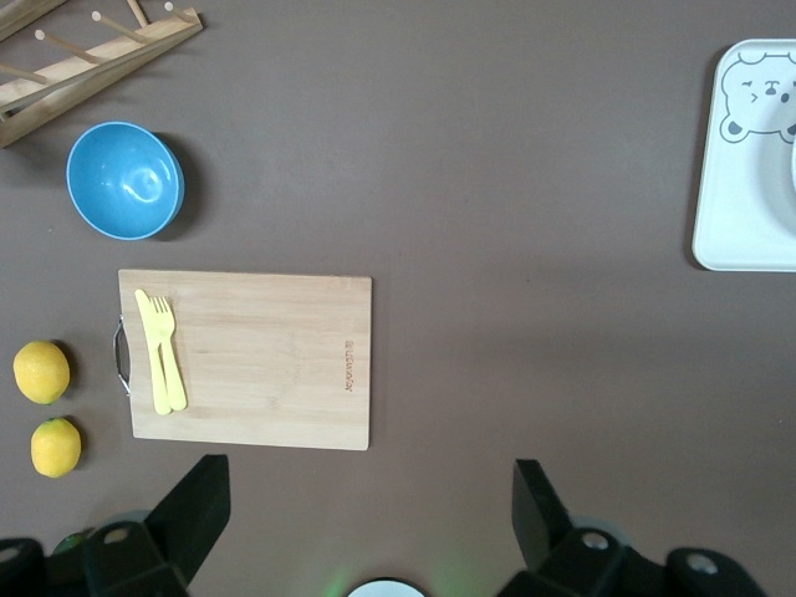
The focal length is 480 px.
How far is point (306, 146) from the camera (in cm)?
59.3
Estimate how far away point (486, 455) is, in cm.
66.7
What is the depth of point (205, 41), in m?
0.57
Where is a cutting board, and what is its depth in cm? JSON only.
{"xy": [271, 348], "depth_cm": 63.2}
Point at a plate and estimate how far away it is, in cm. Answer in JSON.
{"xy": [744, 229], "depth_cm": 59.4}
